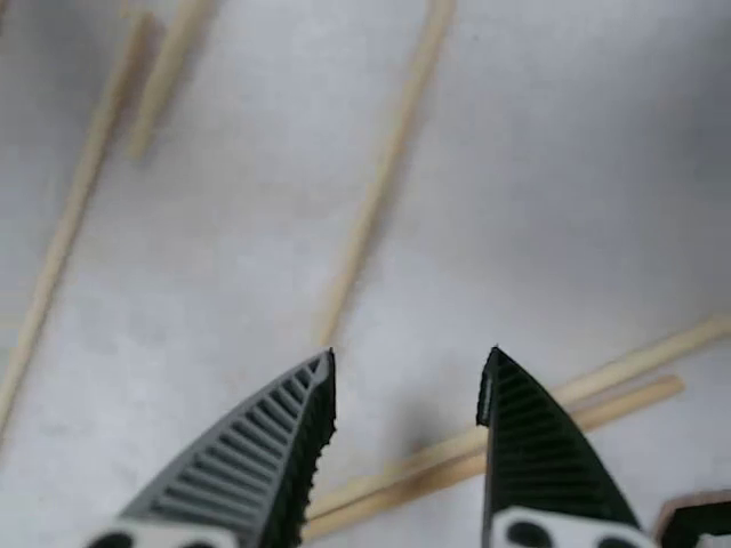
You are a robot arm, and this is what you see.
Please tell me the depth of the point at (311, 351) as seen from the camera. 16.8 centimetres.
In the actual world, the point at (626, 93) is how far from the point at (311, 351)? 11.6 centimetres.
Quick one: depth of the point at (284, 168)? 15.7 centimetres.
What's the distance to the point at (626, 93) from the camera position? 13.1 centimetres.
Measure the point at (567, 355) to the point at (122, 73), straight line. 16.2 centimetres.
